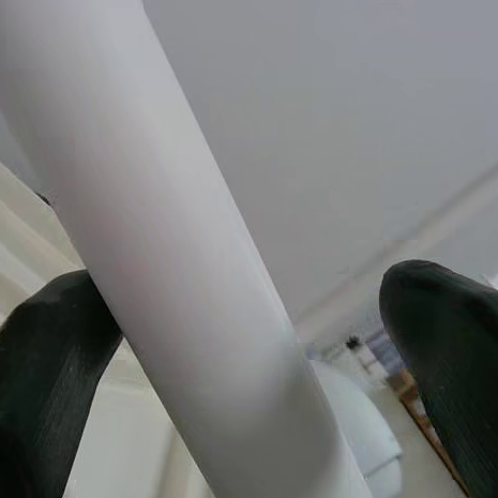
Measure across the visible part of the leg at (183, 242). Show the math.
Real size ≈ 2.9 cm
Edge pixels: (100, 289), (239, 212)
Apparent size = √((239 - 100)² + (289 - 212)²) = 159 px
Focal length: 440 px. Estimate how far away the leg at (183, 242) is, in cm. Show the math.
Depth = focal length × real size / apparent size = 440 × 2.9 / 159 = 8.0 cm
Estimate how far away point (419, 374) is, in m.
0.083
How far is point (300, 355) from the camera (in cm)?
8.4
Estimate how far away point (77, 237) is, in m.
0.075
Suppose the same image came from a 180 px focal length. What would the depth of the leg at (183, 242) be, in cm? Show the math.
Depth = focal length × real size / apparent size = 180 × 2.9 / 159 = 3.3 cm
